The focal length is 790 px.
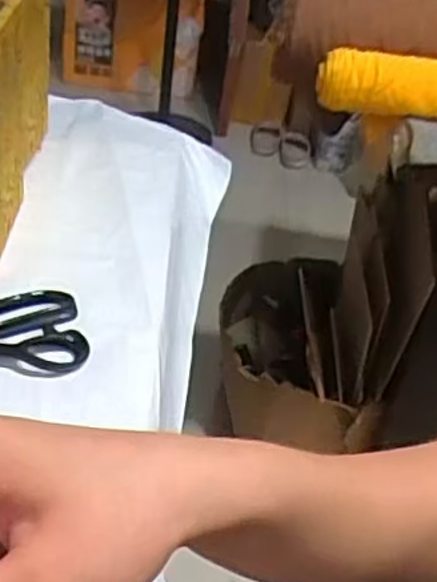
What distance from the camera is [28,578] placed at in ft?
0.71

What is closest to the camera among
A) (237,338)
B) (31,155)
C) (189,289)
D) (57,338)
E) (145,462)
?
(145,462)

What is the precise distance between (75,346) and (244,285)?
3.413 ft

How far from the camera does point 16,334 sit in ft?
1.86

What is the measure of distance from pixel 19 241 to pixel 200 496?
1.581 ft

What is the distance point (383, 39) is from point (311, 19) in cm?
9.1

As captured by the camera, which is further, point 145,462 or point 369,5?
point 369,5

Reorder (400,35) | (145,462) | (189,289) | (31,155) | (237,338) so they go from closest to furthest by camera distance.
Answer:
1. (145,462)
2. (189,289)
3. (31,155)
4. (400,35)
5. (237,338)

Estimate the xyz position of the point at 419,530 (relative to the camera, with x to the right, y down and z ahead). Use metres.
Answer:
(0.086, 0.104, 0.341)

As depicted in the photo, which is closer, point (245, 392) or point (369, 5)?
point (369, 5)

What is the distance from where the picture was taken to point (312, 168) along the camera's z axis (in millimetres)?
2809

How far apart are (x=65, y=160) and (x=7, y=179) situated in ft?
0.51

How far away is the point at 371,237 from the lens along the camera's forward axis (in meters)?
1.41

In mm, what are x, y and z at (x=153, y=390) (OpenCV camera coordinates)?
(-47, 73, 566)

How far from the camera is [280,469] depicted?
0.31 metres

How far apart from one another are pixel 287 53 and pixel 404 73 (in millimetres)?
145

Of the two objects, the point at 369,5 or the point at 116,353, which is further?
the point at 369,5

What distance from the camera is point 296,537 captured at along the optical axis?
0.30 metres

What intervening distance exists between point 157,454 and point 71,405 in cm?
28.9

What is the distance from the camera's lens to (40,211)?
28.83 inches

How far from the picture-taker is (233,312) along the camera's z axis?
1614mm

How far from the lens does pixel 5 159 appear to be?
2.142 feet

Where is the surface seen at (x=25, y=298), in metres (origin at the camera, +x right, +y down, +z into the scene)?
(-0.149, 0.006, 0.599)
